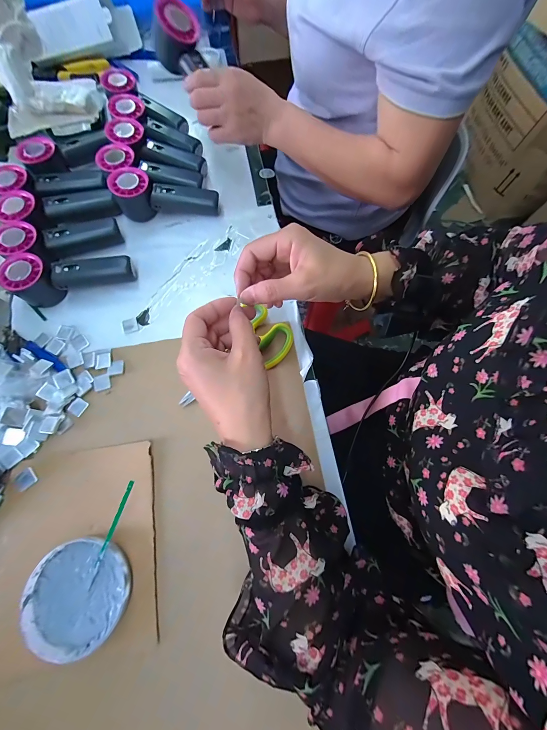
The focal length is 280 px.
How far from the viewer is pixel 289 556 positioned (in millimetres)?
222

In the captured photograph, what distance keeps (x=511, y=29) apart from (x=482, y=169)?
137.7cm

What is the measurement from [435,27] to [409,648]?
0.563 meters

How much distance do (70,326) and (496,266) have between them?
54.5 cm

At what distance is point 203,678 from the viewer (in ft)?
1.094

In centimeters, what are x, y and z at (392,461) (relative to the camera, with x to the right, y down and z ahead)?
(15.1, 12.2, 35.6)

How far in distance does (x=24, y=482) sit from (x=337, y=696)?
1.233ft

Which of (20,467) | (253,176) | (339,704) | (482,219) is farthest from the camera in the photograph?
(482,219)

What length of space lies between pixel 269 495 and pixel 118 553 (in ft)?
0.690

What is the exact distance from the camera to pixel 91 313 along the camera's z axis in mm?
402

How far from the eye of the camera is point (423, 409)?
0.258 meters

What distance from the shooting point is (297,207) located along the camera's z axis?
1.986 ft

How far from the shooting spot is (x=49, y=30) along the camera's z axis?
53.1cm

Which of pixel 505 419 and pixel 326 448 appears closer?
pixel 505 419

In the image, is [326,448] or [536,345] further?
[326,448]

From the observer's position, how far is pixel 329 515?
0.258 m

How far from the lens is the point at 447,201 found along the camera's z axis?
59.67 inches

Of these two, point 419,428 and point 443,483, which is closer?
point 443,483

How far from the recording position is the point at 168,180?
44.8 cm

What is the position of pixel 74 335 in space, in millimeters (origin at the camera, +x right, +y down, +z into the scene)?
(-279, -41, 392)

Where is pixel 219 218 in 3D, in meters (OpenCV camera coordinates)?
(-0.090, -0.243, 0.464)

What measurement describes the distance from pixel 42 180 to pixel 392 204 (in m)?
0.545

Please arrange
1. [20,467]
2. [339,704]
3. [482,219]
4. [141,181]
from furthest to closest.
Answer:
[482,219] > [141,181] > [20,467] > [339,704]
